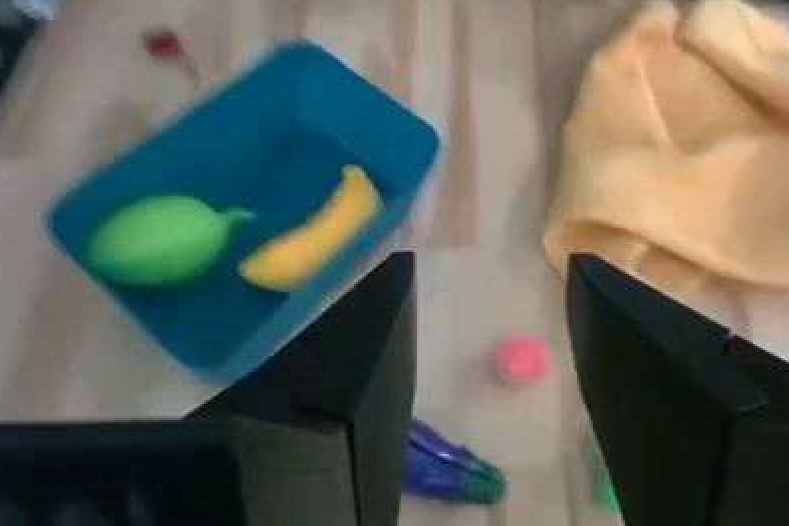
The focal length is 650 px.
Which way would a fan aimed from the green fruit at (158, 243) at the banana push the air, left or right as seen by the camera?
(A) right
(B) left
Answer: (A)
Would sliding the banana leftward in the image start closing the horizontal gap to the green fruit at (158, 243)?
(A) no
(B) yes
Answer: (B)
